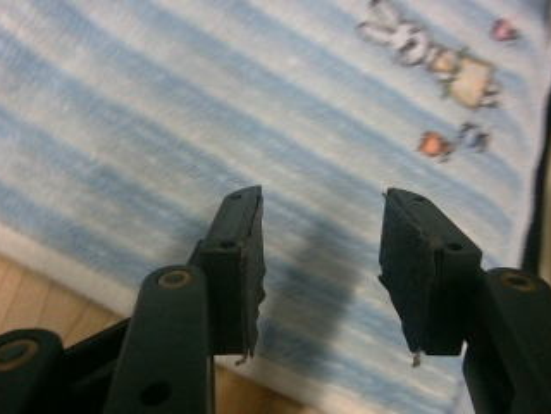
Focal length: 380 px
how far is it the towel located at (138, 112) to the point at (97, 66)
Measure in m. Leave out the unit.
0.021

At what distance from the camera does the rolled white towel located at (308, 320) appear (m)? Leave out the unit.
Not in view

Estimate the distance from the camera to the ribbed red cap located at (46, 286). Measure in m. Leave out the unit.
Not in view

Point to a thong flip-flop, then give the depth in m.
No thong flip-flop in this image

